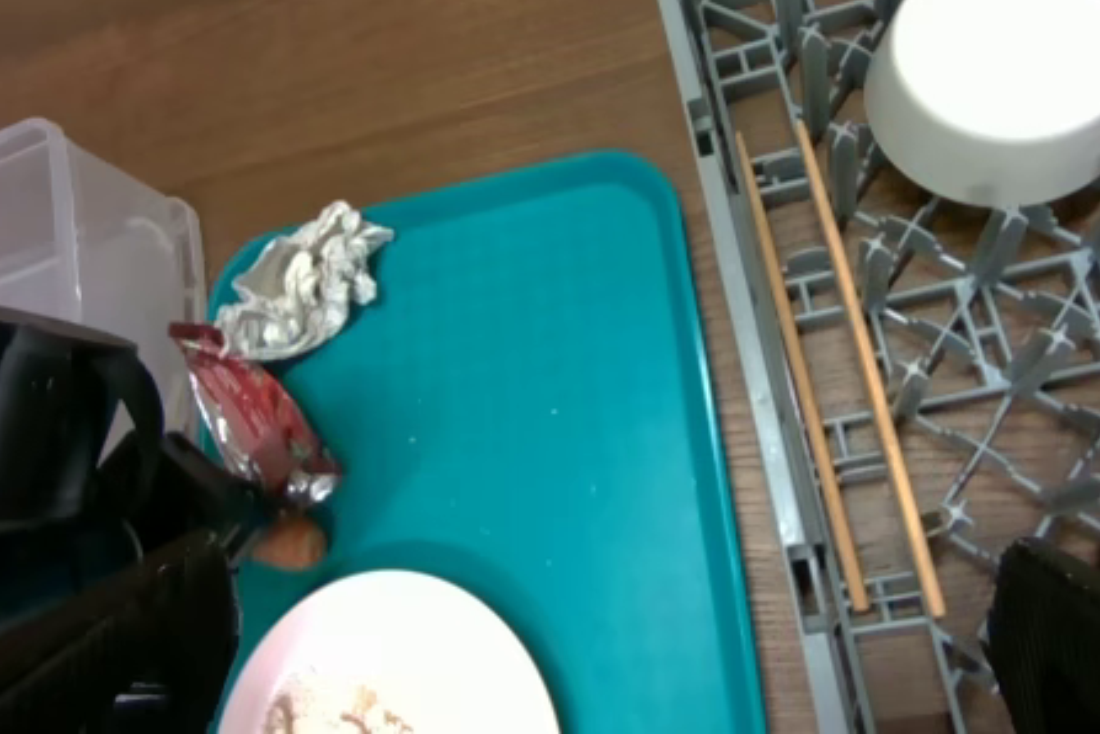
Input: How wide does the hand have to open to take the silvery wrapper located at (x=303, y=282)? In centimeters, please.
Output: 6.7 centimeters, roughly.
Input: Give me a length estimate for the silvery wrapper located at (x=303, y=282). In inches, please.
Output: 4.2 inches, roughly.
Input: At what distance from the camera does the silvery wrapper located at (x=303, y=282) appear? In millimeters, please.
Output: Roughly 462 millimeters.
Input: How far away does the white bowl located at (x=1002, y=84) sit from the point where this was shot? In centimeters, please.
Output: I'd estimate 32.5 centimeters.
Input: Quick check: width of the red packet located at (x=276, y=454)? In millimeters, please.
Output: I'd say 48 millimeters.
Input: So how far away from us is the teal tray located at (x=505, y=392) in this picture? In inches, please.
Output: It's 17.3 inches away.
